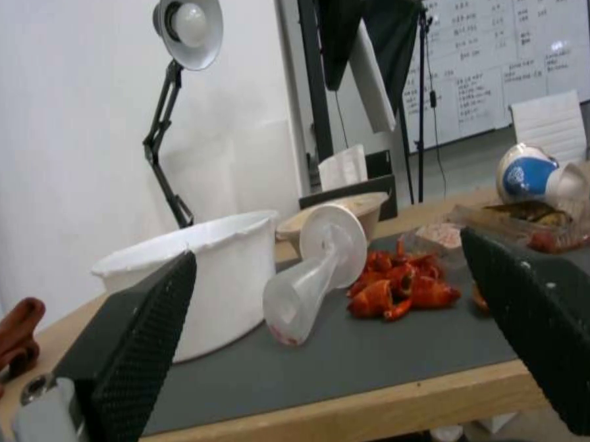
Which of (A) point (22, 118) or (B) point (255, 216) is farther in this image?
(A) point (22, 118)

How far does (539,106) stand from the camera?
2061 millimetres

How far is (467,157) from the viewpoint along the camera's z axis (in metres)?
2.840

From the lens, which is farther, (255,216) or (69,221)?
(69,221)

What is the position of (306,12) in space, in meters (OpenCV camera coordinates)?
(0.035, -0.467, 0.953)

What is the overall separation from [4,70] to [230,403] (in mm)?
1061

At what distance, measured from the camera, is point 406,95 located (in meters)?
2.560

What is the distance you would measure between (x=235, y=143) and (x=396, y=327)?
24.46 inches

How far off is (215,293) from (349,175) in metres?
0.526

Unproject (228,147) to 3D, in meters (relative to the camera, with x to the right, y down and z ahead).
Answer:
(-0.178, -0.147, 0.863)

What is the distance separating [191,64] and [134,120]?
386mm

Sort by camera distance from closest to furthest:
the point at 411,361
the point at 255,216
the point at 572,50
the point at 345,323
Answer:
the point at 411,361 < the point at 345,323 < the point at 255,216 < the point at 572,50

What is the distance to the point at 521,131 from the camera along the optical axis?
203.9 cm

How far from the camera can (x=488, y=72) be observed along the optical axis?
2.511 meters

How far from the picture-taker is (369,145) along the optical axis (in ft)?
9.105

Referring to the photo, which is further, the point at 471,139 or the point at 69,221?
the point at 471,139

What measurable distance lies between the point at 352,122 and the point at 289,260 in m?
2.271

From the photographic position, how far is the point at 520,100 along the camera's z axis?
8.289ft

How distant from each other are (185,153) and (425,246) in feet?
2.188

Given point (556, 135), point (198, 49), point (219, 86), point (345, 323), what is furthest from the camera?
point (556, 135)

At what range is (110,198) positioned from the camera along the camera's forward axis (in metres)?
0.900

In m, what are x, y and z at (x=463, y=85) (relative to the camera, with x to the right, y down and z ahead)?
(1.344, -0.814, 2.528)

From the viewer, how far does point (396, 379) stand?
0.231 metres
